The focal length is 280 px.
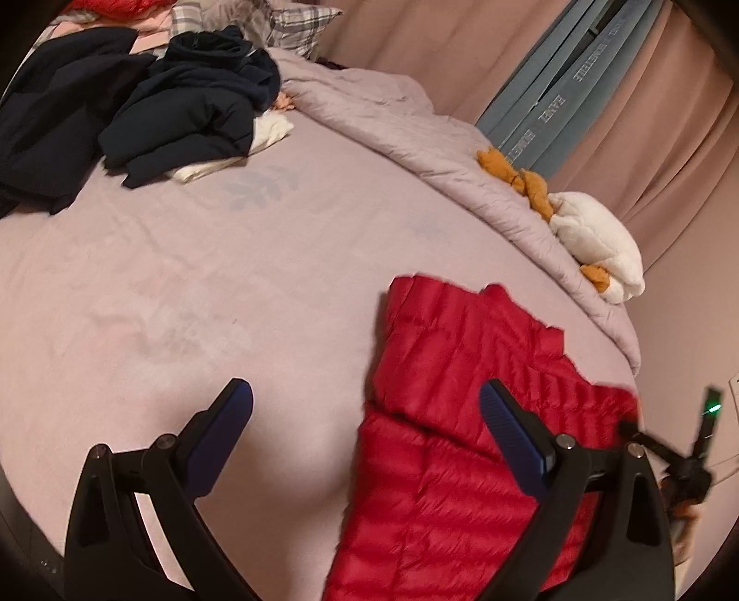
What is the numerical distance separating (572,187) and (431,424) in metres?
1.430

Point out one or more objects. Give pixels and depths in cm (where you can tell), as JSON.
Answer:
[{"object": "folded duvet", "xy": [415, 129], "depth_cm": 70.3}, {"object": "pale pink bed", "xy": [184, 277], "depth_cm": 23.8}, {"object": "plaid pillow", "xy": [276, 18]}]

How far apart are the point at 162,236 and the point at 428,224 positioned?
1.417ft

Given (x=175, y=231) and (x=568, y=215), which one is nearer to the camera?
(x=175, y=231)

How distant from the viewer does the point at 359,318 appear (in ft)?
1.006

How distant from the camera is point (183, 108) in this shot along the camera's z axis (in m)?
0.260

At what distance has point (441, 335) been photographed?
0.263 meters

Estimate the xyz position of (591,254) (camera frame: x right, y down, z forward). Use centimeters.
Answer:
(68.8, -15.1, 68.1)

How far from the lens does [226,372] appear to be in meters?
0.209

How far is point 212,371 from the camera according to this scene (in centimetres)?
20.4

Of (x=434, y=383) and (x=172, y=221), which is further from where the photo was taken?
(x=172, y=221)

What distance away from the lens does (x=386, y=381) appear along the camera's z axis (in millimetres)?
227

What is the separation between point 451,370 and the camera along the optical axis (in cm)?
24.0

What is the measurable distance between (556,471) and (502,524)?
218 millimetres

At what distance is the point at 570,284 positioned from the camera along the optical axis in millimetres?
657

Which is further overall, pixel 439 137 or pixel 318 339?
pixel 439 137

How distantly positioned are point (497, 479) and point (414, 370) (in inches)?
5.73

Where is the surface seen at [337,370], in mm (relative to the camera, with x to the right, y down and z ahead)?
(-30, 62, 259)
